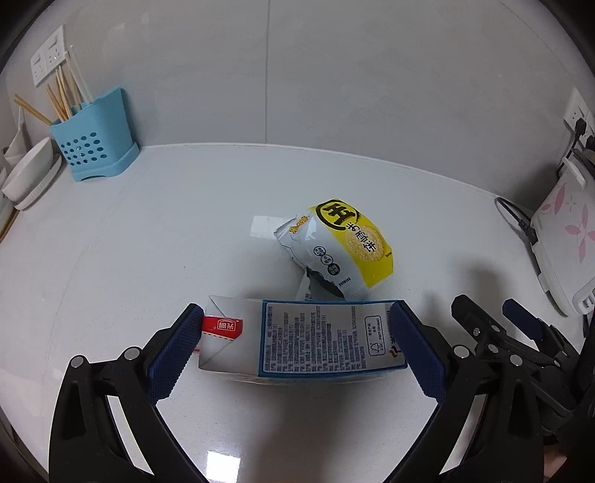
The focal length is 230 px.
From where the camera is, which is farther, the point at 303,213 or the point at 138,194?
the point at 138,194

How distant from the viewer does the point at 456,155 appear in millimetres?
279

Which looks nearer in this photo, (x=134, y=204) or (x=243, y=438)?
(x=243, y=438)

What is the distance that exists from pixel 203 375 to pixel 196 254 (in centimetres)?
11.1

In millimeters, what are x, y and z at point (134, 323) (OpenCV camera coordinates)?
(-142, 70, 158)

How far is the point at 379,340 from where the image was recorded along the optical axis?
0.106 m

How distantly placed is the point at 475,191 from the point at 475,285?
0.212 metres

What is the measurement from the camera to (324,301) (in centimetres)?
12.1

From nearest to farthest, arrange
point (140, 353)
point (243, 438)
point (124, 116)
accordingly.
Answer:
point (140, 353), point (243, 438), point (124, 116)

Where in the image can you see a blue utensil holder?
[91, 149]

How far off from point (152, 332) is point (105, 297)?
2.92 inches

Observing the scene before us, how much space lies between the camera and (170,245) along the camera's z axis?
0.682 ft

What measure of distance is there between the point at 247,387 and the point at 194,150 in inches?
12.70

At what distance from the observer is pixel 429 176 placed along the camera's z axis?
310mm

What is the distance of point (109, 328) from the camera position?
15.0 centimetres

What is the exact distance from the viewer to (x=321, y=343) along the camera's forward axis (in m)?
0.106

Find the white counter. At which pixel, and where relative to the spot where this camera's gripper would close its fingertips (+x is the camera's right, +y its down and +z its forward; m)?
(149, 238), offset (-0.157, -0.041, 0.081)

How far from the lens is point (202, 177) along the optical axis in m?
0.270

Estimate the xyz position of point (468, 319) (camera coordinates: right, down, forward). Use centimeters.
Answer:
(11.7, 5.1, 11.7)
